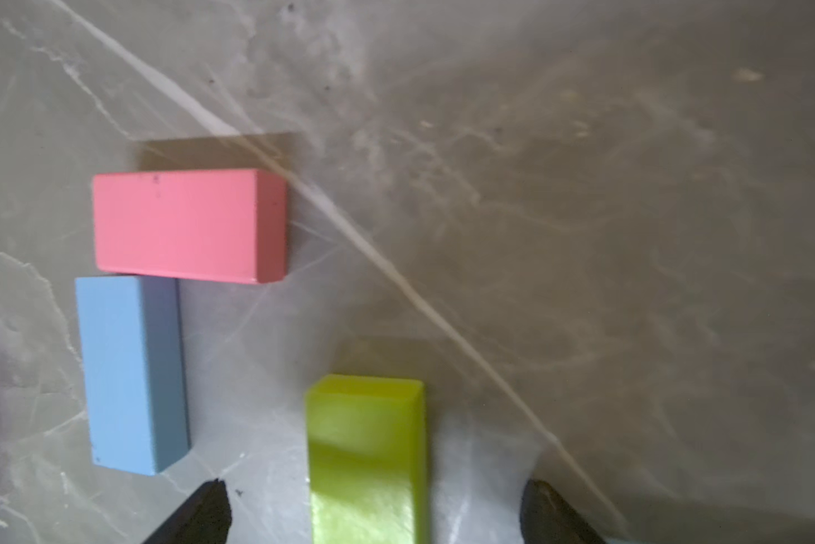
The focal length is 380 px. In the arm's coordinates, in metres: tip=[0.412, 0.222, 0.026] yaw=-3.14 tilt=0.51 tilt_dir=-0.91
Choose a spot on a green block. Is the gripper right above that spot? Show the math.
Green block: pixel (364, 414)
Going straight down, the gripper lands at: (370, 498)
Gap right in the image ~ -0.002 m
Gap up in the image ~ 0.020 m
Image right, in the arm's axes = (cos(yaw), sin(yaw)) = (cos(-3.14), sin(-3.14)) = (-1.000, -0.002)
Image up, in the arm's axes = (-sin(yaw), cos(yaw)) = (0.002, -1.000)
Move = gap right * image right + gap up * image up = -0.002 * (-1.000, -0.002) + 0.020 * (0.002, -1.000) = (0.002, -0.020) m
Target = tip + move = (0.412, 0.222) + (0.002, -0.020) = (0.414, 0.202) m
Distance to move = sqrt(0.002**2 + (-0.020)**2) = 0.02010 m
Lined up (within 0.02 m)? 0.02010 >= 0.02, so no
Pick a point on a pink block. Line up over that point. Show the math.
Pink block: pixel (178, 223)
Going straight down, the gripper lands at: (370, 498)
Gap right in the image ~ -0.058 m
Gap up in the image ~ 0.066 m
Image right, in the arm's axes = (cos(yaw), sin(yaw)) = (cos(-3.14), sin(-3.14)) = (-1.000, -0.002)
Image up, in the arm's axes = (-sin(yaw), cos(yaw)) = (0.002, -1.000)
Move = gap right * image right + gap up * image up = -0.058 * (-1.000, -0.002) + 0.066 * (0.002, -1.000) = (0.058, -0.066) m
Target = tip + move = (0.412, 0.222) + (0.058, -0.066) = (0.470, 0.156) m
Distance to move = sqrt(0.058**2 + (-0.066)**2) = 0.088 m
Lined up already (within 0.02 m)? 0.088 >= 0.02, so no
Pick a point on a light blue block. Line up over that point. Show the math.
Light blue block: pixel (130, 309)
Going straight down, the gripper lands at: (370, 498)
Gap right in the image ~ -0.080 m
Gap up in the image ~ 0.041 m
Image right, in the arm's axes = (cos(yaw), sin(yaw)) = (cos(-3.14), sin(-3.14)) = (-1.000, -0.002)
Image up, in the arm's axes = (-sin(yaw), cos(yaw)) = (0.002, -1.000)
Move = gap right * image right + gap up * image up = -0.080 * (-1.000, -0.002) + 0.041 * (0.002, -1.000) = (0.080, -0.041) m
Target = tip + move = (0.412, 0.222) + (0.080, -0.041) = (0.492, 0.181) m
Distance to move = sqrt(0.080**2 + (-0.041)**2) = 0.090 m
Lined up already (within 0.02 m)? 0.090 >= 0.02, so no
